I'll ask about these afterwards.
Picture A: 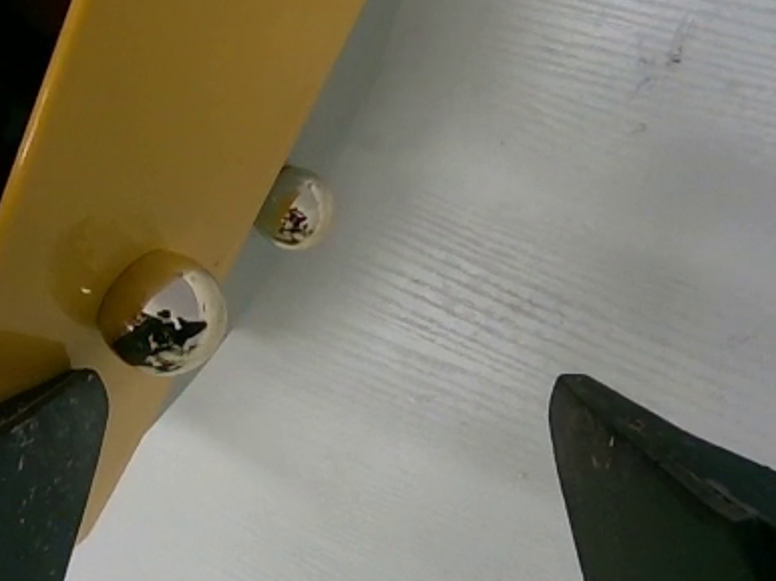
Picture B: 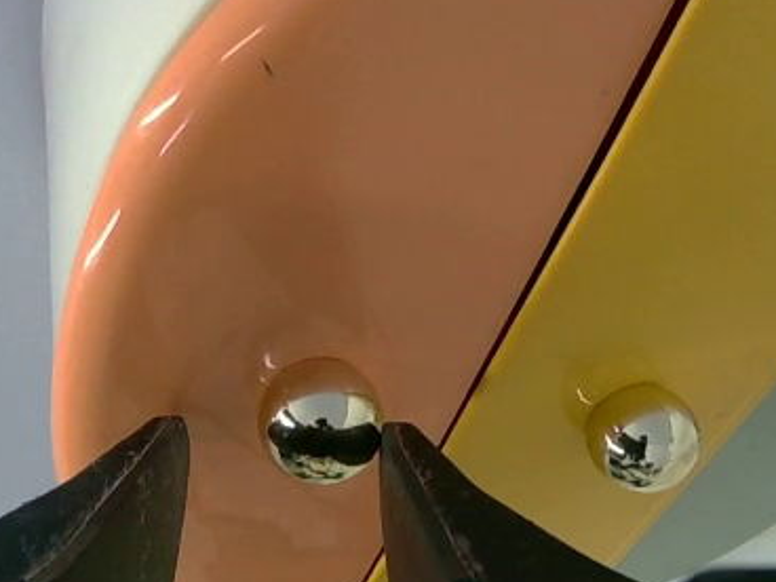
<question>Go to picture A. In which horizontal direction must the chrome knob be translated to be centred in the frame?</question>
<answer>Right</answer>
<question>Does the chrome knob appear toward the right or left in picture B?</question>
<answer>Right</answer>
